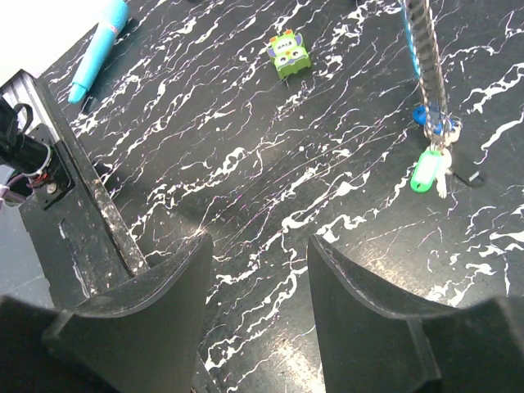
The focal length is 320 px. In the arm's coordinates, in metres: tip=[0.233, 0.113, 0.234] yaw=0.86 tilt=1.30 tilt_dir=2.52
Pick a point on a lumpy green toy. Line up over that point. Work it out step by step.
Lumpy green toy: pixel (290, 57)
Spot straight below the gripper: (328, 299)
Gap right in the image ≈ -0.022 m
Gap up in the image ≈ 0.331 m
Image right, in the arm's axes = (cos(yaw), sin(yaw)) = (cos(0.86), sin(0.86)) = (0.652, 0.758)
Image up, in the arm's axes = (-sin(yaw), cos(yaw)) = (-0.758, 0.652)
Move = gap right * image right + gap up * image up = -0.022 * (0.652, 0.758) + 0.331 * (-0.758, 0.652) = (-0.265, 0.199) m
Target = tip + move = (0.233, 0.113) + (-0.265, 0.199) = (-0.032, 0.312) m
Length of the move = sqrt((-0.265)^2 + 0.199^2) = 0.331 m
Lined up before the move (within 0.02 m)? 0.331 >= 0.02, so no
